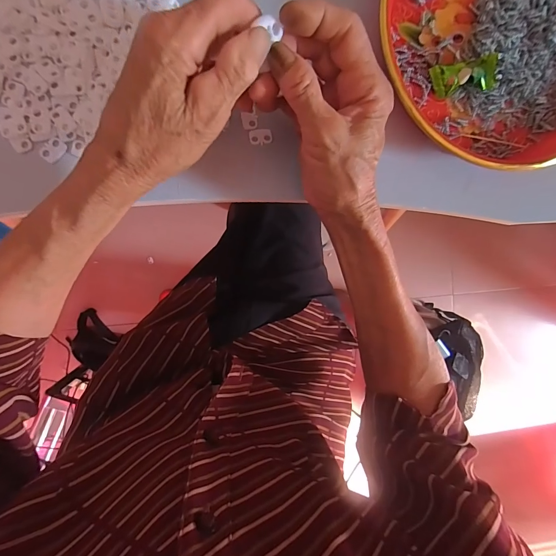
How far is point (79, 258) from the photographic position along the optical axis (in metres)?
0.215

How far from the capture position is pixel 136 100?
0.164m

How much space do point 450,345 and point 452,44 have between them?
1.930 ft

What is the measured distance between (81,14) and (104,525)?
335 millimetres

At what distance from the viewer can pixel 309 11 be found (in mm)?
180

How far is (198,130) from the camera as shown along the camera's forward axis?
177 millimetres

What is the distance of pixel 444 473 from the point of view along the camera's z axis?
0.246 meters

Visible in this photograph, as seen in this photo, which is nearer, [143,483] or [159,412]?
[143,483]

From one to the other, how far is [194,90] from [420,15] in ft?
0.735

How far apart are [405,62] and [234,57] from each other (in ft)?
0.573

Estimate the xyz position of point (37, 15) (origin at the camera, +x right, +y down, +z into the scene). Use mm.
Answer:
(-165, -180, 223)

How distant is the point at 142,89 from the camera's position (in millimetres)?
162

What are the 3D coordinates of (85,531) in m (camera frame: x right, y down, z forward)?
(-0.113, 0.148, 0.189)

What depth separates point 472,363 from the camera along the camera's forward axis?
68.1cm

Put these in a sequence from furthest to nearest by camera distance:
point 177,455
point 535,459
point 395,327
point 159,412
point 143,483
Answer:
point 535,459, point 159,412, point 395,327, point 177,455, point 143,483

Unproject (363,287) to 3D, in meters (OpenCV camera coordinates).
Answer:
(0.069, 0.008, 0.263)

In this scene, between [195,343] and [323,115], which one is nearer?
[323,115]

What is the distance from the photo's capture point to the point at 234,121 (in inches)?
10.05

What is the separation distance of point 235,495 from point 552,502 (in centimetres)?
169.8

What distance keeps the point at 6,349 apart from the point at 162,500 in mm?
140

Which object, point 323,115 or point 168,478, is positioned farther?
point 168,478

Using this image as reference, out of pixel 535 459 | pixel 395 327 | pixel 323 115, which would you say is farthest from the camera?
pixel 535 459

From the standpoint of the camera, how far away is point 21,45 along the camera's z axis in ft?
0.737
